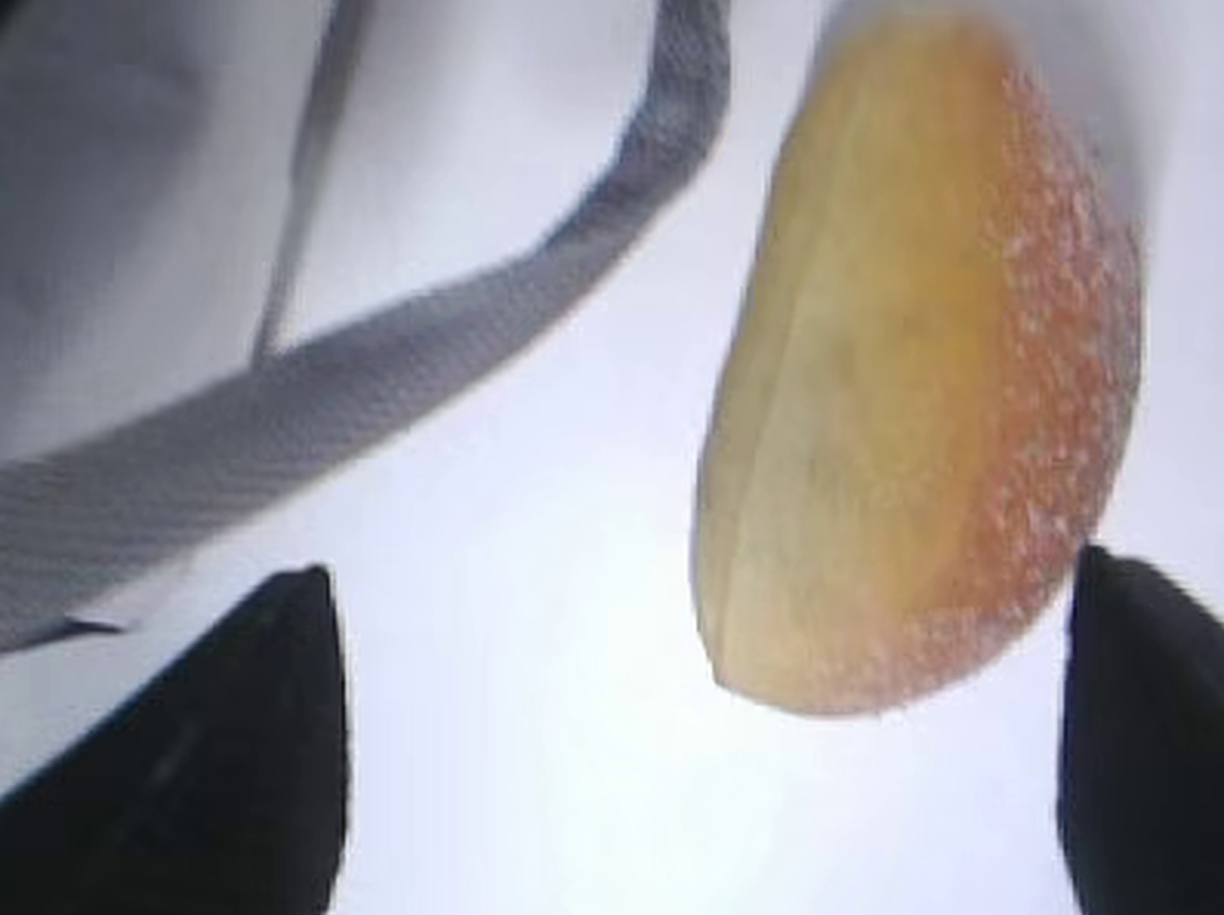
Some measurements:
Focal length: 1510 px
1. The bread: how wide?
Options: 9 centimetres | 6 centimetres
6 centimetres
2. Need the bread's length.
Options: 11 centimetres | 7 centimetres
11 centimetres
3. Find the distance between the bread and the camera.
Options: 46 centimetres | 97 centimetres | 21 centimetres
21 centimetres
